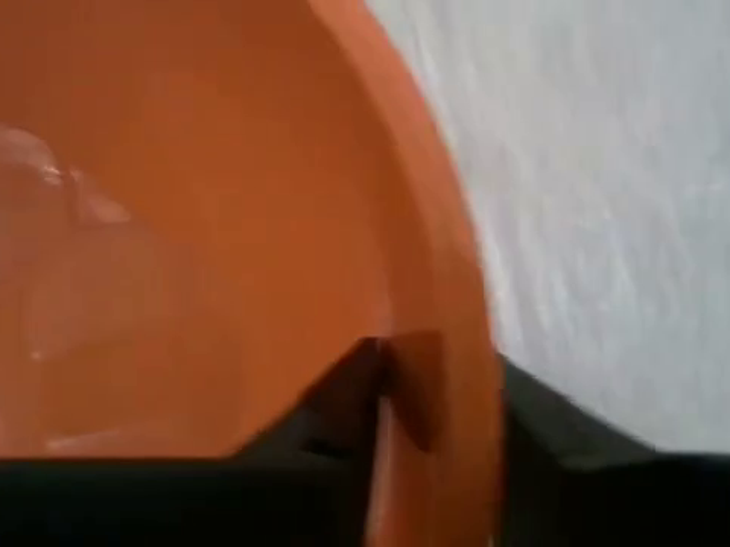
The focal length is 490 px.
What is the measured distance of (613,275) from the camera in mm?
147

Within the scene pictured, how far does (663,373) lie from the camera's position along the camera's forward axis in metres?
0.137

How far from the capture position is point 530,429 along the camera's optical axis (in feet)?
0.214

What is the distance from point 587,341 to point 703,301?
0.036 metres

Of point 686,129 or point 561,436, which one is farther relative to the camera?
point 686,129

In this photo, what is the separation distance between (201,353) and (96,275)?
0.039 m

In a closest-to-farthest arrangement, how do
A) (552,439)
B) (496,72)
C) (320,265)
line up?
(552,439), (320,265), (496,72)

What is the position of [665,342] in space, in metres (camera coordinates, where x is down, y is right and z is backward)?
(0.020, 0.086, -0.140)

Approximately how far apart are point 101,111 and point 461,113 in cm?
11.1

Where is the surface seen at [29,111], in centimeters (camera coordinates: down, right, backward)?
(-4.7, -9.7, -14.1)

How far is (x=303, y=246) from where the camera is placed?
123 mm

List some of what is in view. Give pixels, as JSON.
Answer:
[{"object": "wall", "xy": [437, 289]}]

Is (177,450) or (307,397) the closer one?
(307,397)

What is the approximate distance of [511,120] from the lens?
165mm

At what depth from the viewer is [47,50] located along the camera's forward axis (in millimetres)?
134

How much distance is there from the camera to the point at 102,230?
143mm

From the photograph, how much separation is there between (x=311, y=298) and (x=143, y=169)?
0.205 ft

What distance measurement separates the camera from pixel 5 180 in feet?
0.475
